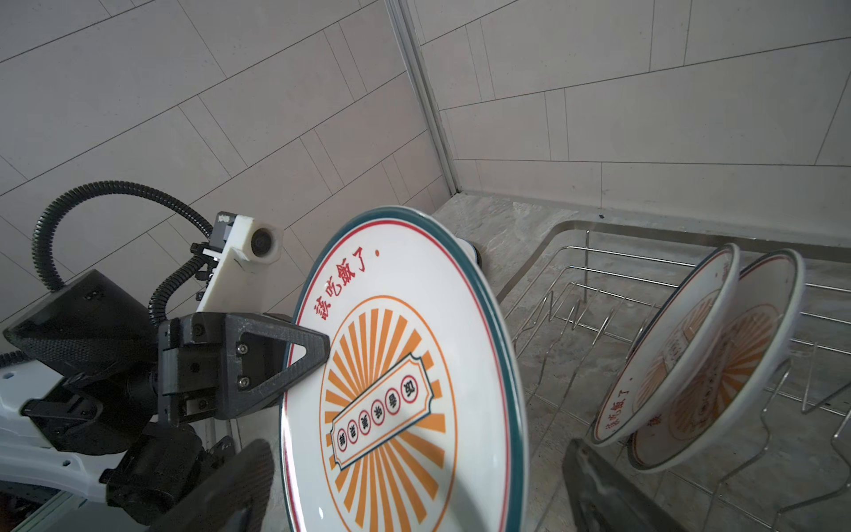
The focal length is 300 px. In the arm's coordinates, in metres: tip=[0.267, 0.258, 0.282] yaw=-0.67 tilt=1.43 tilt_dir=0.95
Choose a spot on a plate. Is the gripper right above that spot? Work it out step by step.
Plate: pixel (406, 447)
Where the gripper would land: (433, 492)
Gap right in the image ≈ -0.011 m
Gap up in the image ≈ 0.019 m
Image right, in the arm's axes = (cos(yaw), sin(yaw)) = (cos(-0.67), sin(-0.67)) = (0.784, -0.621)
Image up, in the arm's axes = (-sin(yaw), cos(yaw)) = (0.621, 0.784)
Move = gap right * image right + gap up * image up = -0.011 * (0.784, -0.621) + 0.019 * (0.621, 0.784) = (0.003, 0.022) m
New position = tip + move = (0.267, 0.258) + (0.003, 0.022) = (0.270, 0.280) m
Distance to move = sqrt(0.003^2 + 0.022^2) = 0.022 m
Lined up (within 0.02 m)? 0.022 >= 0.02, so no
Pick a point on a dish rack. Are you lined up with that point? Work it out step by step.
Dish rack: pixel (565, 302)
Where the gripper would land: (433, 492)
Gap right in the image ≈ 0.154 m
Gap up in the image ≈ 0.294 m
Image right, in the arm's axes = (cos(yaw), sin(yaw)) = (cos(-0.67), sin(-0.67)) = (0.784, -0.621)
Image up, in the arm's axes = (-sin(yaw), cos(yaw)) = (0.621, 0.784)
Move = gap right * image right + gap up * image up = 0.154 * (0.784, -0.621) + 0.294 * (0.621, 0.784) = (0.303, 0.135) m
New position = tip + move = (0.267, 0.258) + (0.303, 0.135) = (0.570, 0.393) m
Distance to move = sqrt(0.303^2 + 0.135^2) = 0.332 m
Lined up (within 0.02 m)? 0.332 >= 0.02, so no
